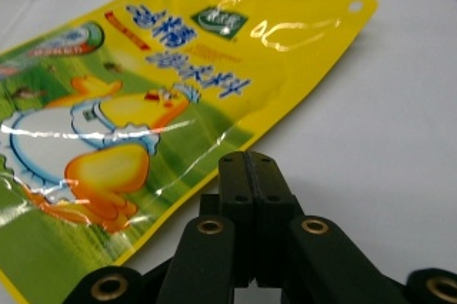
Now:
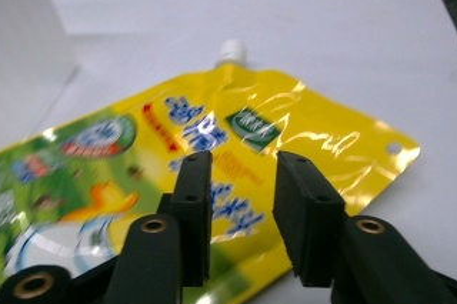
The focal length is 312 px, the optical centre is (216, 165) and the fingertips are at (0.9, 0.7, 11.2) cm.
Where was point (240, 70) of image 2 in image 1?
out of view
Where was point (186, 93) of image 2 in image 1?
[145, 1]
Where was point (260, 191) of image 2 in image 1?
[240, 66]
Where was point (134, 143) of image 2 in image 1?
[105, 43]
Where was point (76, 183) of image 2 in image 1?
[53, 76]
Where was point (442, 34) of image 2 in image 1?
out of view
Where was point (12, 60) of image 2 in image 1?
out of view
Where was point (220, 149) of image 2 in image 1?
[192, 43]
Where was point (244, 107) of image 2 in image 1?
[207, 6]
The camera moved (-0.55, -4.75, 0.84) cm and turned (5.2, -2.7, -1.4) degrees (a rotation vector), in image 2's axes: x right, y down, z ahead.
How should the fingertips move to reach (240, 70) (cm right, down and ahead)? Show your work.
Match in image 1: out of view, so can't triangulate
Estimated depth ≈ 21.2 cm
Right of the camera = (x - centre x) × depth / focal length = (240 - 216) × 21.2 / 312 = 1.6 cm
Down from the camera = (y - centre y) × depth / focal length = (70 - 165) × 21.2 / 312 = -6.5 cm
Offset = (right, down, depth) - fingertips = (1.6, -6.5, 21.2) - (0.9, 0.7, 11.2) = (0.7, -7.2, 10.0) cm
If I closed now, would that point be between the fingertips? no
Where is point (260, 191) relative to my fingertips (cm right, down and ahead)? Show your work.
Match in image 1: (240, 66)
Lens distortion: small
Without the rotation = (240, 66) rotated by (-5.2, 2.7, 1.4) degrees = (256, 97)
Parallax in y = 97 - 191 = -94 px
Pixels from centre = 97 - 165 = -68 px
Depth = (focal length × move down - pixels from centre × move ahead) / parallax = (312 × (-4.75) - (-68) × 0.84) / (-94) = (-1482 - (-57.12)) / (-94) = -1424.88 / (-94) = 15.2 cm
Right of the camera = (x - centre x) × depth / focal length = (260 - 216) × 15.2 / 312 = 2.1 cm
Down from the camera = (y - centre y) × depth / focal length = (191 - 165) × 15.2 / 312 = 1.3 cm
Offset = (right, down, depth) - fingertips = (2.1, 1.3, 15.2) - (0.9, 0.7, 11.2) = (1.2, 0.6, 4.0) cm
If I closed now, would that point be between the fingertips? no
